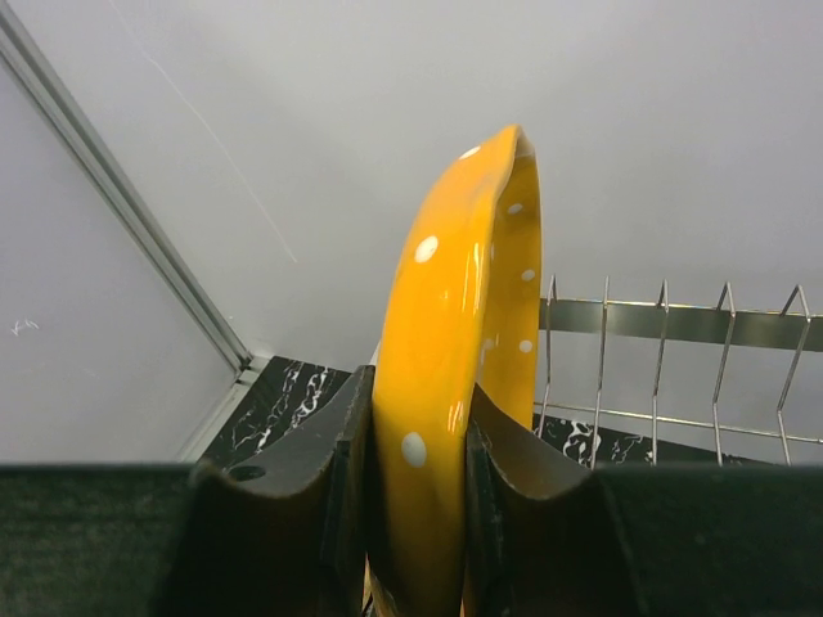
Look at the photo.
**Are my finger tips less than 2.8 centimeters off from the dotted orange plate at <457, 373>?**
No

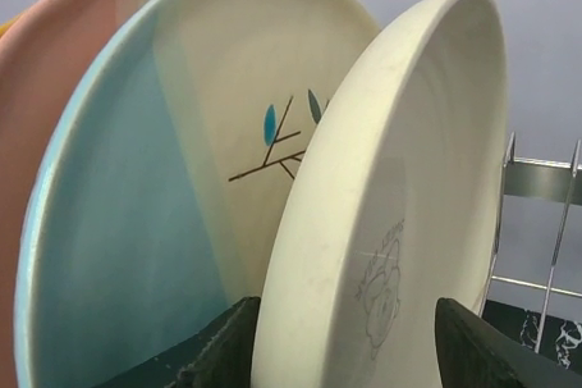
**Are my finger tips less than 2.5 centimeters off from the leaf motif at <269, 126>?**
No

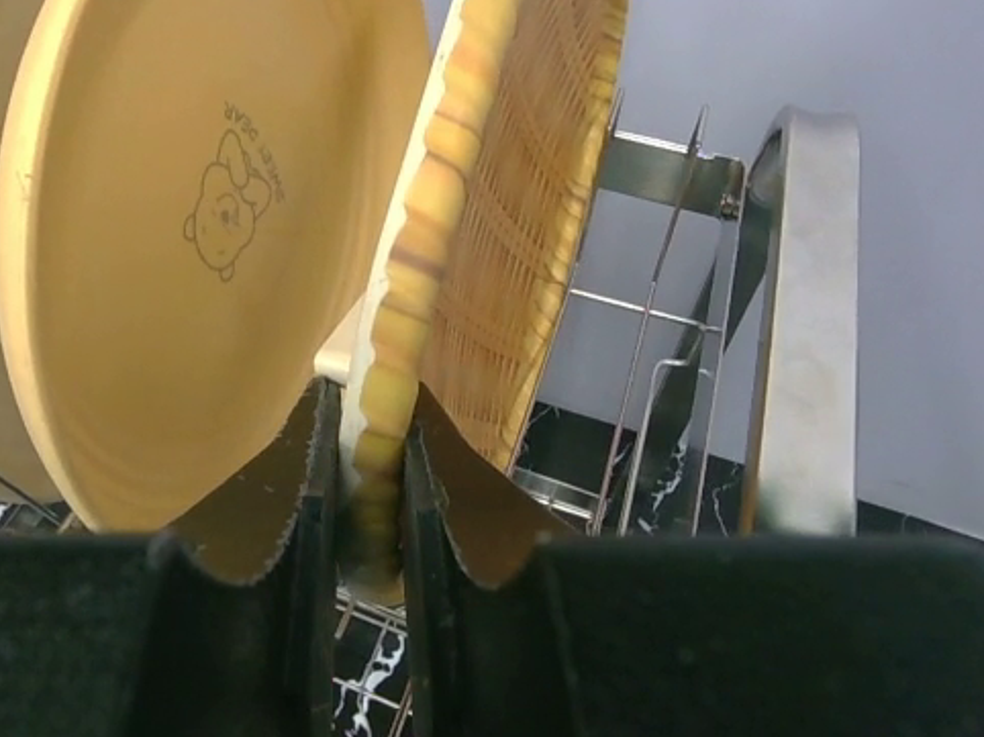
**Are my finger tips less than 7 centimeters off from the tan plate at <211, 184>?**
No

